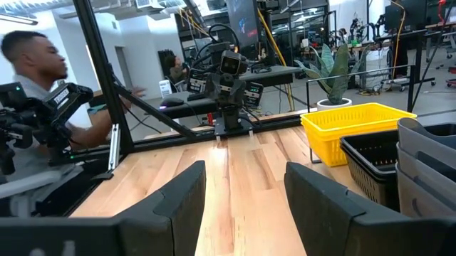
Tell me if the basket near (325,131) is further right than the fingers. Answer: Yes
Determine if the end effector, advanced 70 cm along its pointing direction, would still be short of the basket near (325,131). Answer: No
